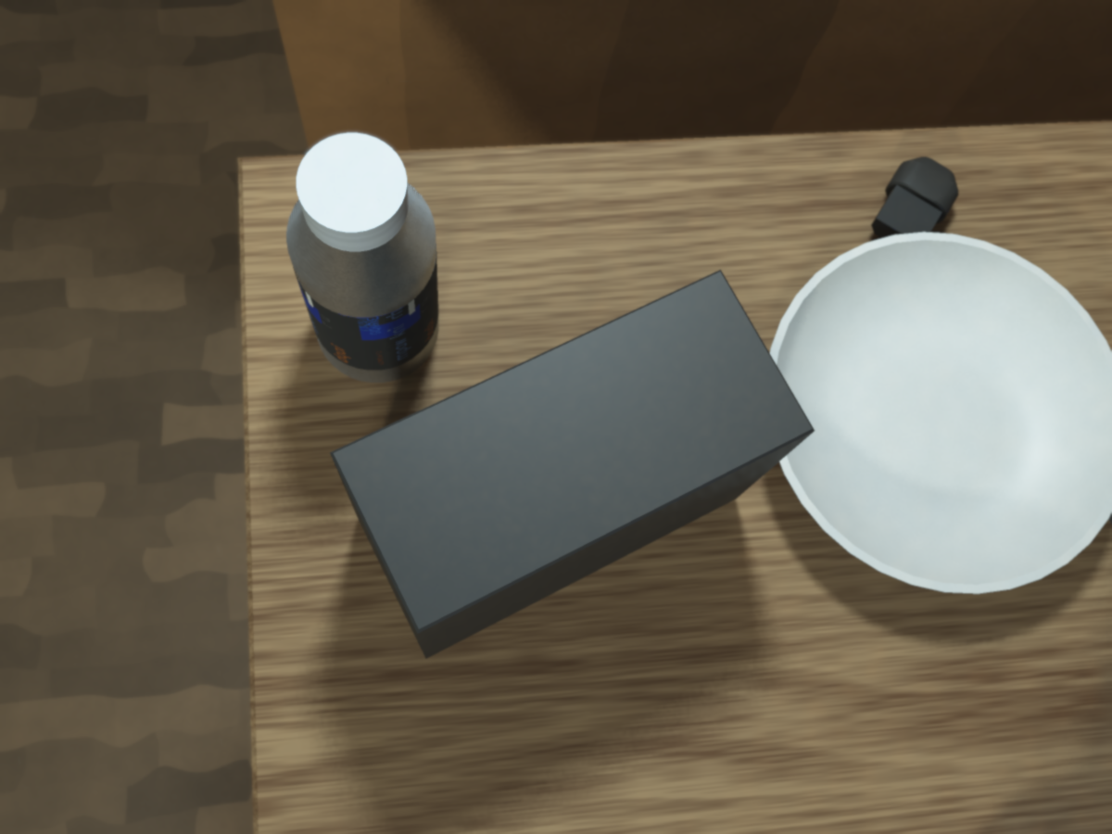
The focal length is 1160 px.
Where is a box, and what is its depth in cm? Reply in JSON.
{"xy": [570, 460], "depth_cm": 31.9}
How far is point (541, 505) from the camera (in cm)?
31.5
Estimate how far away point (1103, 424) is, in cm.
41.9
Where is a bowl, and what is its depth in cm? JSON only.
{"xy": [949, 412], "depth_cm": 43.3}
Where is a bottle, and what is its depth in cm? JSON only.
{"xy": [365, 259], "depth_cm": 33.2}
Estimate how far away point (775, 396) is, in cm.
32.9
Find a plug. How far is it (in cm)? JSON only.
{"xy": [916, 198], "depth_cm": 44.5}
